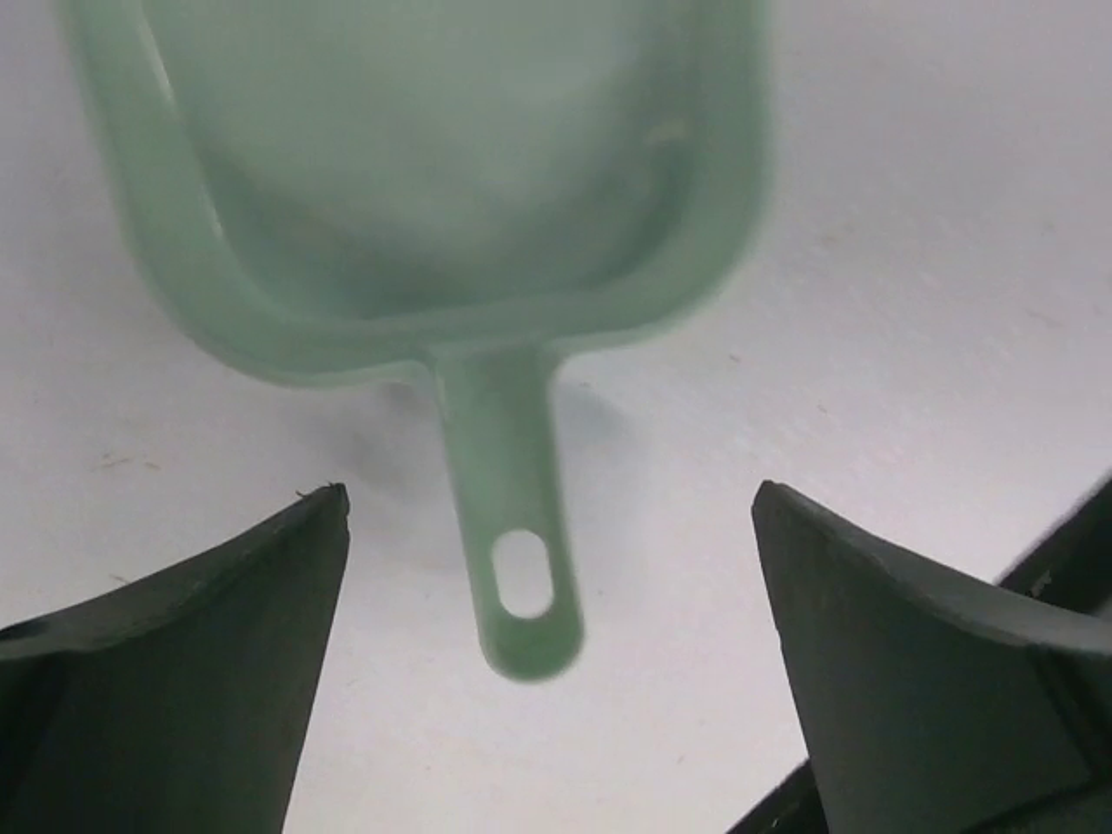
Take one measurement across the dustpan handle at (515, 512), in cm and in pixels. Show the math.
Actual size ≈ 2.9 cm
Endpoints: (460, 519), (560, 508)
Size in the image = √((560 − 460)² + (519 − 508)²) = 101 px
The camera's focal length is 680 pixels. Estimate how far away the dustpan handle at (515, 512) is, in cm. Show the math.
Depth = focal length × actual size / size in the image = 680 × 2.9 / 101 = 19.5 cm
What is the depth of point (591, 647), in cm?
22.4
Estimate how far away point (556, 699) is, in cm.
23.1
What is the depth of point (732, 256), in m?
0.182
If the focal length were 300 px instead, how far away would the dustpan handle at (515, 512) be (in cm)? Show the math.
Depth = focal length × actual size / size in the image = 300 × 2.9 / 101 = 8.6 cm
